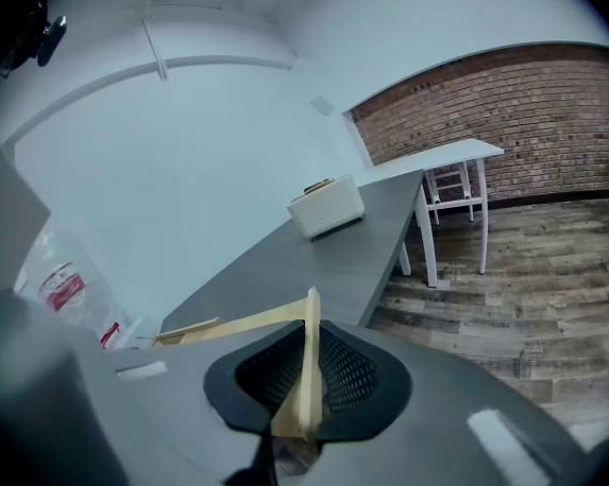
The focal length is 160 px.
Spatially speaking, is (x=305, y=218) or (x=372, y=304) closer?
(x=372, y=304)

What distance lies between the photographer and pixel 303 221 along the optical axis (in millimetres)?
448

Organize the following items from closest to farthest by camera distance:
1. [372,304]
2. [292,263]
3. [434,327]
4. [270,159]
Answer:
[372,304] < [292,263] < [434,327] < [270,159]

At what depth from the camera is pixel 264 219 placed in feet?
3.128

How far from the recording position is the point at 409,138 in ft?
3.928

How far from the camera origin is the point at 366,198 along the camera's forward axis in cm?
59.8

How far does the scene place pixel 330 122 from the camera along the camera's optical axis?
1.403 m

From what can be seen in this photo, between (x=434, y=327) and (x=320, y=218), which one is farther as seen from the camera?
(x=434, y=327)

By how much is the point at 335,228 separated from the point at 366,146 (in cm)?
154.8

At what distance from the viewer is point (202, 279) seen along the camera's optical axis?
2.340 feet

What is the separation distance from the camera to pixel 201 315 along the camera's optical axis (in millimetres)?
409

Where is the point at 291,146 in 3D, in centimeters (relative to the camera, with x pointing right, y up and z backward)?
(-10.2, 72.6, -111.8)

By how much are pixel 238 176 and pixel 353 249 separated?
82.7cm

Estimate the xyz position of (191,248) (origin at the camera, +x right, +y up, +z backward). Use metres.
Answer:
(-0.544, -0.025, -0.694)

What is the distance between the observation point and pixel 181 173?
67.0 centimetres

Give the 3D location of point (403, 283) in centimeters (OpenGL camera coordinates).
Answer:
(71.4, -29.4, -102.0)

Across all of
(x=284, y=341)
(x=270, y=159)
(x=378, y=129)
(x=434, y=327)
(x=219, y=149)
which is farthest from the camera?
(x=378, y=129)

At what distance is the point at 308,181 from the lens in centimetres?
119.9

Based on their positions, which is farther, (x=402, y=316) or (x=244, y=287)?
(x=402, y=316)

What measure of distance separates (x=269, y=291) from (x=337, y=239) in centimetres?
20.8

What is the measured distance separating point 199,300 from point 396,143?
6.345 feet

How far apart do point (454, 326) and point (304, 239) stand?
0.894 metres

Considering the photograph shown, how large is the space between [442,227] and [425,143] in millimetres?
815
